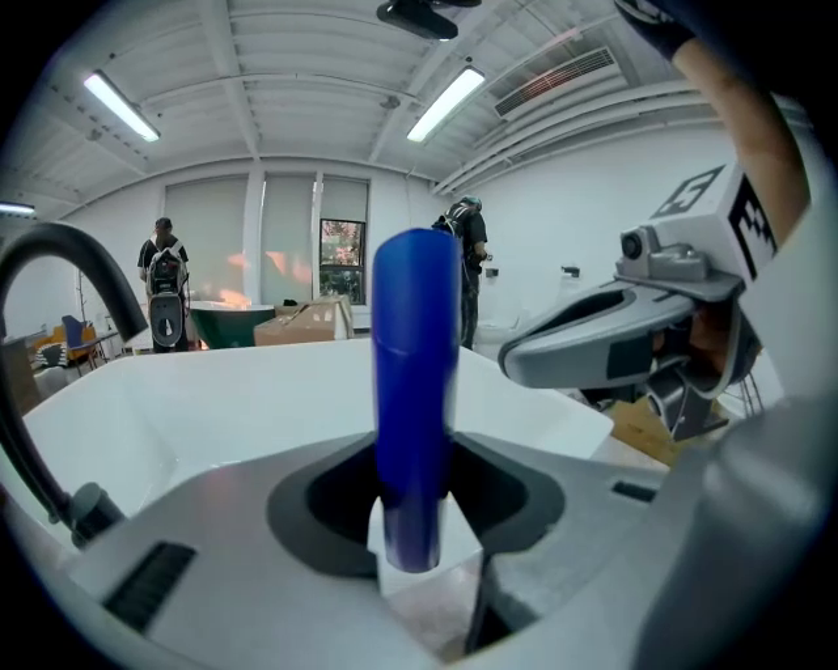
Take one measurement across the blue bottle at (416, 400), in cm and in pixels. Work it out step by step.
Physical size ≈ 3.3 cm
Edges: (376, 400), (452, 400)
Apparent size = 452 - 376 = 76 px
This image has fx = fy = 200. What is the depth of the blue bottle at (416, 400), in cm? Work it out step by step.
Depth = focal length · physical size / apparent size = 200 · 3.3 / 76 = 8.7 cm
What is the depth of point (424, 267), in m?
0.08
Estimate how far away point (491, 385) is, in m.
0.46
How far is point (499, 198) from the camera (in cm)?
239.0
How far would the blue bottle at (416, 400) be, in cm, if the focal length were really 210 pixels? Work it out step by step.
Depth = focal length · physical size / apparent size = 210 · 3.3 / 76 = 9.1 cm
